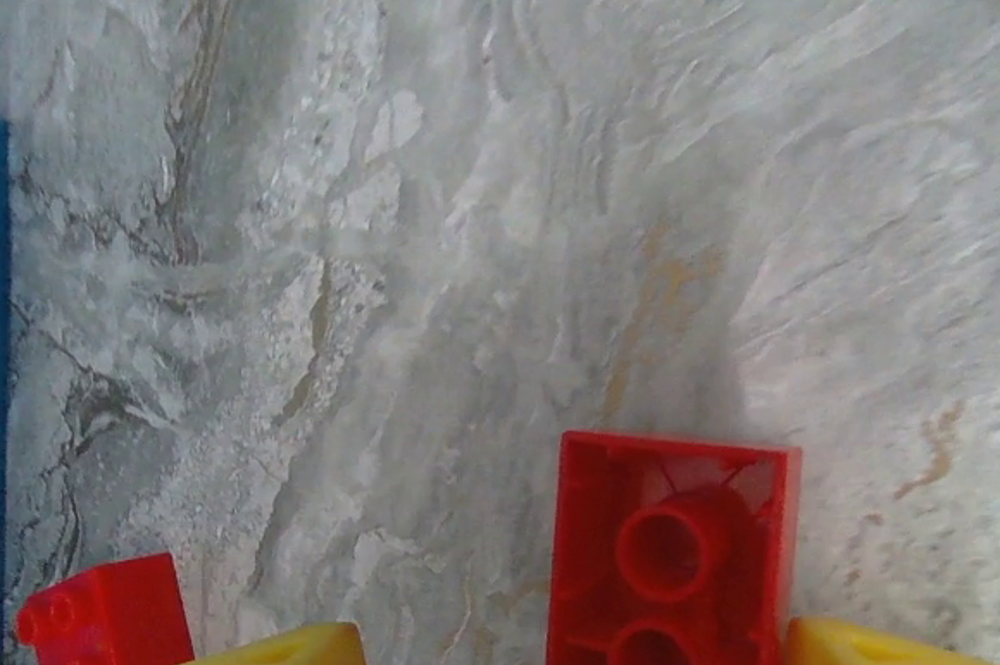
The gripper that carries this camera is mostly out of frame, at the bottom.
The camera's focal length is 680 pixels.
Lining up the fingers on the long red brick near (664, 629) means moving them thirteen millimetres right and two millimetres up.
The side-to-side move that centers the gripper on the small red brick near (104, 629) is one hundred seven millimetres left.
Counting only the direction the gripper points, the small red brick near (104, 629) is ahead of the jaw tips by forty-seven millimetres.
